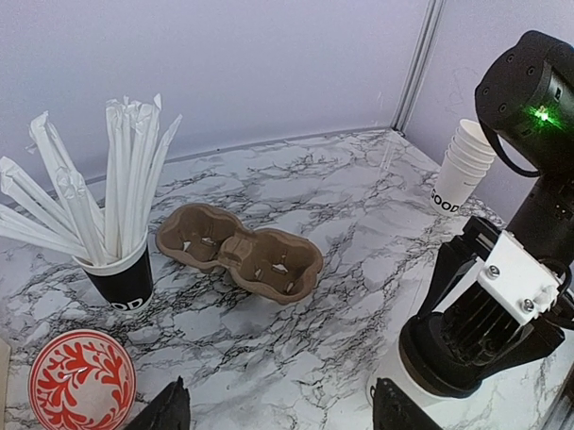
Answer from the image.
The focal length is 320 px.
Query: To line the tool tip up with the red-patterned bowl located at (x=81, y=382), do you move up or down in the image?
Result: Down.
Query: Is 20 cm more than the distance from the fingertips to the brown pulp cup carrier located at (x=275, y=264)? Write 1 for yes and 0 for no.
Result: 0
Query: please estimate depth for the red-patterned bowl located at (x=81, y=382)
Result: About 26.8 cm.
